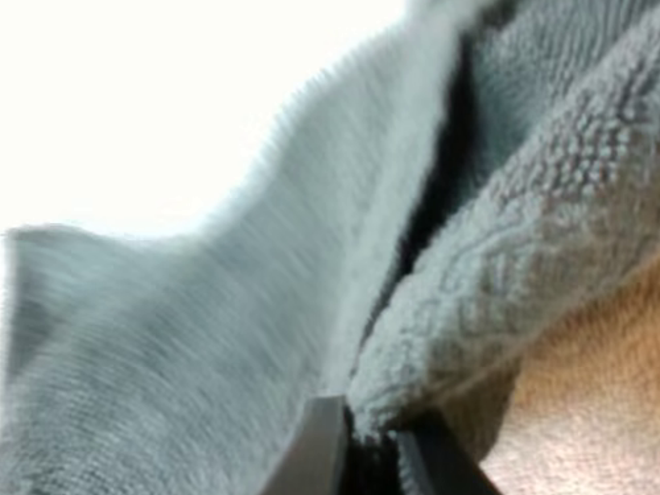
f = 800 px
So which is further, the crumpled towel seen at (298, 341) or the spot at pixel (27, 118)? the spot at pixel (27, 118)
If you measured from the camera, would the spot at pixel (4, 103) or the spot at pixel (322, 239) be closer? the spot at pixel (322, 239)
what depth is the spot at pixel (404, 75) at 20.9 cm
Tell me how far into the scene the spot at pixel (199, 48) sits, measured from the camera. 24.2 cm
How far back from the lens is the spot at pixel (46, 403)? 24.9 cm
